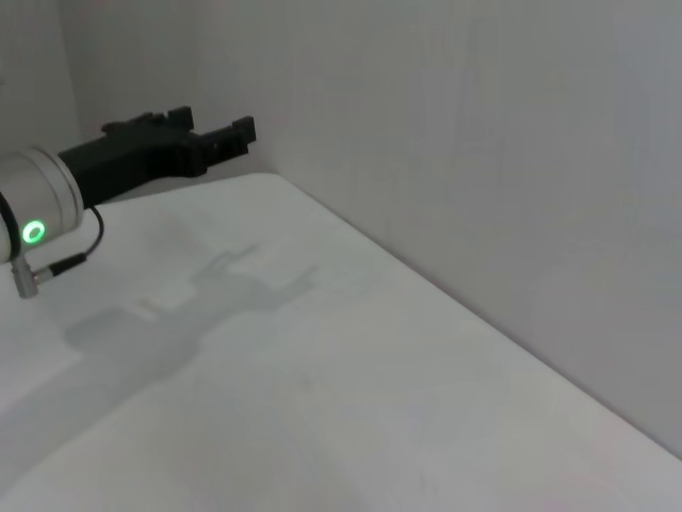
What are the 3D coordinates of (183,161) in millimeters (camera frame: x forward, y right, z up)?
(445, -113, 66)

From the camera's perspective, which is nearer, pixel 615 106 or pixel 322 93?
pixel 615 106

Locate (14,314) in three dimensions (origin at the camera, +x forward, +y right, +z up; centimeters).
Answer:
(51.8, -26.5, -4.5)

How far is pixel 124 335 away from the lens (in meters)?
0.506

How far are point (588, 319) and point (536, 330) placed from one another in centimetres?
5.3

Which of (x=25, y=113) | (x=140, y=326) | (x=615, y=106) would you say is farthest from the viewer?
(x=25, y=113)

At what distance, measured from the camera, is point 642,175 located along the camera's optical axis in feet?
1.287

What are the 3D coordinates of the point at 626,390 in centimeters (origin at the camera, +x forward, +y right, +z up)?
(45.9, 19.6, -9.4)

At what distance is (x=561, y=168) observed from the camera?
43.9 centimetres

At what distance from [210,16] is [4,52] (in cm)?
80.3

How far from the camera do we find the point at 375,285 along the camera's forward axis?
589 mm

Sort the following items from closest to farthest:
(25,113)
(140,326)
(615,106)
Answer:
(615,106) < (140,326) < (25,113)

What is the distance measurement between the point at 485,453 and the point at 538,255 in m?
0.150

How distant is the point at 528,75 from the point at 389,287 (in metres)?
0.228

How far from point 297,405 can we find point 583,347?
8.37 inches

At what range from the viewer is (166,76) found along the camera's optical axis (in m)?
0.924

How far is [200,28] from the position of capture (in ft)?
2.579

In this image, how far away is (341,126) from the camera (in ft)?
2.060

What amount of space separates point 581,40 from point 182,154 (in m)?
0.266

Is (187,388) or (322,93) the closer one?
(187,388)

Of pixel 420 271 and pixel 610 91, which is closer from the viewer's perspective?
pixel 610 91

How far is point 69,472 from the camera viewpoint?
1.295 ft

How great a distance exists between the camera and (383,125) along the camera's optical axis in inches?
22.69
